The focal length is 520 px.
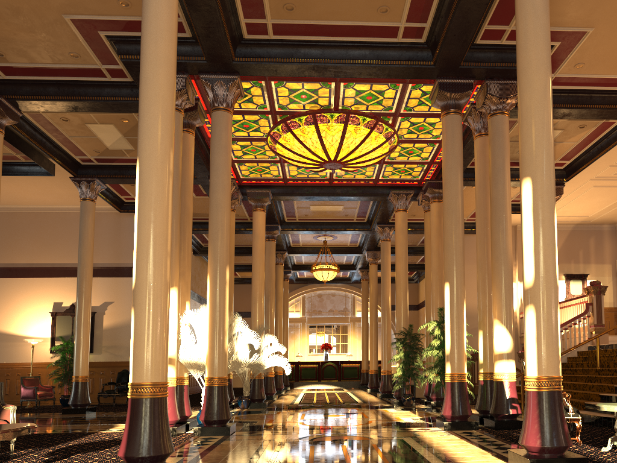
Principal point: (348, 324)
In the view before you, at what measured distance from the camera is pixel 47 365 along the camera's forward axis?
16330mm

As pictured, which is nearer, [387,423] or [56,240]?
[387,423]

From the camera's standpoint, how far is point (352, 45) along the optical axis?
8.36 meters

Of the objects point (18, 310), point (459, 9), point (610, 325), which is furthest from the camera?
point (610, 325)

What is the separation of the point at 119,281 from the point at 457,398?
12497mm

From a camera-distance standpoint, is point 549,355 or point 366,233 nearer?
point 549,355

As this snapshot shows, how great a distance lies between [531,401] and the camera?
207 inches

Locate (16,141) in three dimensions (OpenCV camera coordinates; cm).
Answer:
(-732, -399, 1142)

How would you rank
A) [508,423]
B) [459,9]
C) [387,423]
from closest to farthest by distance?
1. [459,9]
2. [508,423]
3. [387,423]

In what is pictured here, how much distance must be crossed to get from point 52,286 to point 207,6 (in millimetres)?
12462

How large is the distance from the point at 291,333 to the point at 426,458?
24.8 metres

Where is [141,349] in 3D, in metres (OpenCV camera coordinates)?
(-1.98, 0.23, 4.99)

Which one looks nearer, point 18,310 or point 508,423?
point 508,423

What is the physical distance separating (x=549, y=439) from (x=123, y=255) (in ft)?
50.0

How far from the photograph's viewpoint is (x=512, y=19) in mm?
7851

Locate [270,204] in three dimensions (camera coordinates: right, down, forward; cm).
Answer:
(-239, -358, 1552)

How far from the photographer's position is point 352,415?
11.3 m

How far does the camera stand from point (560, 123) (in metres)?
11.3

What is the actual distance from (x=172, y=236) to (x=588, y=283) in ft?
53.7

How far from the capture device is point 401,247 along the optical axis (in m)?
14.5

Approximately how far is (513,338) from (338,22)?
18.6 feet

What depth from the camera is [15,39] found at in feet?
26.8

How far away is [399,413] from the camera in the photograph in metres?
11.7
